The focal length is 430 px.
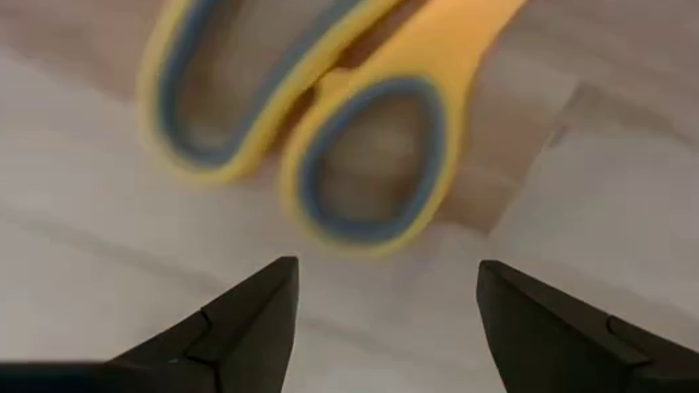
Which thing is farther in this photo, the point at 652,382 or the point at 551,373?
the point at 551,373

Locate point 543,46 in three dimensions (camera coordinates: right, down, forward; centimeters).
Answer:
(4.3, -3.3, 9.6)

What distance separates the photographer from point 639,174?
0.105 m

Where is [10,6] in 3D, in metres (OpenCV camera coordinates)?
(-0.081, -0.045, 0.103)

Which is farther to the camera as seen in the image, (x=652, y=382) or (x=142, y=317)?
(x=142, y=317)

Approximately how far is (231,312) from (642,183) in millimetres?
100

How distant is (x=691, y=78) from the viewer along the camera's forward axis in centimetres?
9.5

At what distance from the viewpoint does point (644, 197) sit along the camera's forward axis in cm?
10.7

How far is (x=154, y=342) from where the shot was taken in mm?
65

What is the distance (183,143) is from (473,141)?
0.072 meters

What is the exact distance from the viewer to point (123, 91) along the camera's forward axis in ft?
0.357

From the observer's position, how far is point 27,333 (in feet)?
0.479

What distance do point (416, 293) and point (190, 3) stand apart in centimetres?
9.4

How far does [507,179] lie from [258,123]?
6.2cm

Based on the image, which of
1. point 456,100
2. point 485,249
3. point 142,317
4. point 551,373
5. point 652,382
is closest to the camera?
point 652,382

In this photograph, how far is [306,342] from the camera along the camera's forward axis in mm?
135

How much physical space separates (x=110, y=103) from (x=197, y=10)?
34 mm

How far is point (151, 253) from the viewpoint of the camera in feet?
0.419

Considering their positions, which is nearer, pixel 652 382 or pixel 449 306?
pixel 652 382

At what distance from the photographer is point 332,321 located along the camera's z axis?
0.130 metres

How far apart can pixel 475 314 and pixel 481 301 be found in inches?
1.02

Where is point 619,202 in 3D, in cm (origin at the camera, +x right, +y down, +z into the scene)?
(6.8, 0.2, 10.8)

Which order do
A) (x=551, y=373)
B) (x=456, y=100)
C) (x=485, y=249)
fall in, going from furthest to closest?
(x=485, y=249) > (x=456, y=100) > (x=551, y=373)
